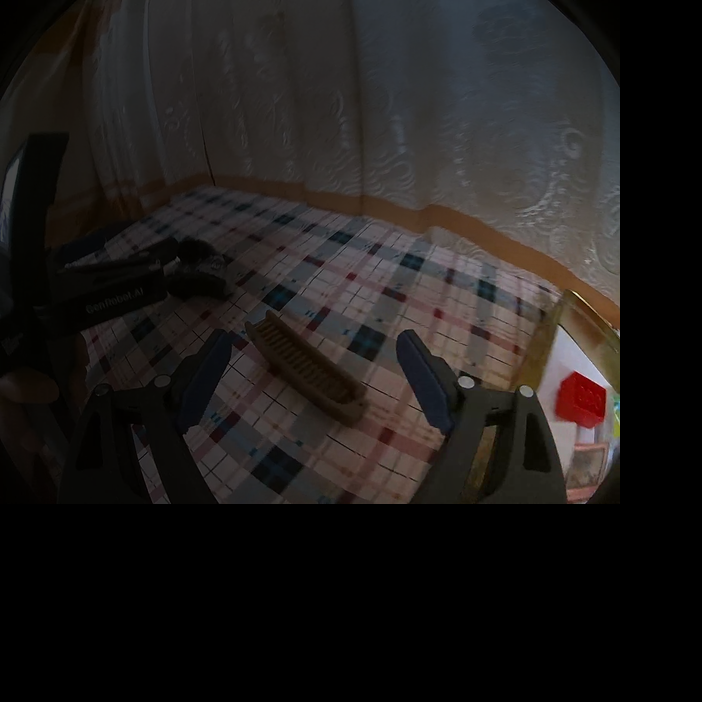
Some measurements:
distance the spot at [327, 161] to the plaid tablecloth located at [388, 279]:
163 mm.
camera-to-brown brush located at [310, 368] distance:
138 mm.
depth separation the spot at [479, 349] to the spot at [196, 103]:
176 mm.
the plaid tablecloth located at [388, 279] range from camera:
212 mm.
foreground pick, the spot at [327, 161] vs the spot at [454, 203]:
The spot at [454, 203].
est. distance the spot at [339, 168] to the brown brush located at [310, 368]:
230 mm.
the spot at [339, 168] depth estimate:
272 mm.
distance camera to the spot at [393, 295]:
196 mm.
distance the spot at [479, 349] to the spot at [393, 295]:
90 mm.
